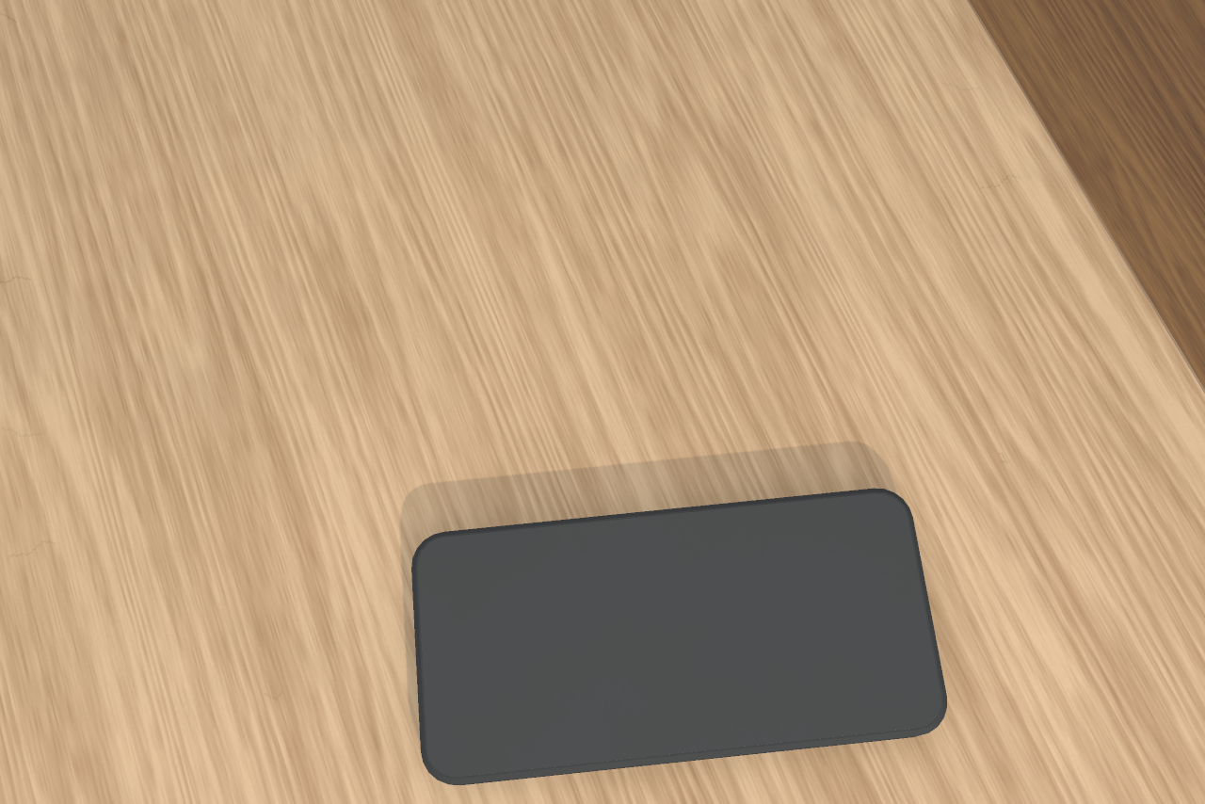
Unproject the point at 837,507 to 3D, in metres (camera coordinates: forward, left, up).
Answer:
(0.346, -0.067, -0.030)

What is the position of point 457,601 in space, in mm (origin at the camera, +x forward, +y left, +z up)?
(338, 40, -55)

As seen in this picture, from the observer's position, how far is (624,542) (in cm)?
34.3

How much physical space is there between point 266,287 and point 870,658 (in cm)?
21.2

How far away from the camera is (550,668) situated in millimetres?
332

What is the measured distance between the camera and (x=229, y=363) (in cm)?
37.1

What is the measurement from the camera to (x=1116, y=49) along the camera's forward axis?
1399 mm

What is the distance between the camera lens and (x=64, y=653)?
0.343 m

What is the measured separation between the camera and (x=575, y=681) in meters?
0.331

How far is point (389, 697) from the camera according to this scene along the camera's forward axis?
338 millimetres

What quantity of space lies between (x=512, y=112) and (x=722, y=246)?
0.273 ft

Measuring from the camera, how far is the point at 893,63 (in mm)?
404

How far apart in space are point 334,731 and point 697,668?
0.101 m

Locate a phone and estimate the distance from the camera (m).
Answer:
[672,636], 0.335 m

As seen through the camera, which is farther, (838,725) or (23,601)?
(23,601)

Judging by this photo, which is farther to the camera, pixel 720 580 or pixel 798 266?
pixel 798 266

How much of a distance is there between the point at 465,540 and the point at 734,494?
0.079 meters

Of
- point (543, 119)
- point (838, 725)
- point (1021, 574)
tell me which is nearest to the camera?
point (838, 725)
